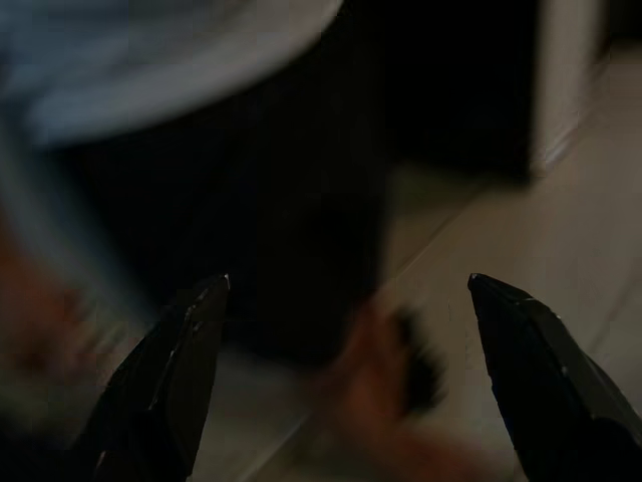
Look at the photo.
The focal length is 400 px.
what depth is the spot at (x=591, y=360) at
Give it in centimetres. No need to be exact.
8 centimetres
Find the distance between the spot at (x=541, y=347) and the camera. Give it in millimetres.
77 millimetres
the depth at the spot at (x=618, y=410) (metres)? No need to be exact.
0.07 metres
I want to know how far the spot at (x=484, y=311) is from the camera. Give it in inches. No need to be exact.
4 inches
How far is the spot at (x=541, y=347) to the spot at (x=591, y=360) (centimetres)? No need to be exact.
1 centimetre
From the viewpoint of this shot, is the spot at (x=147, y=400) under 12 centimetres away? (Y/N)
Y
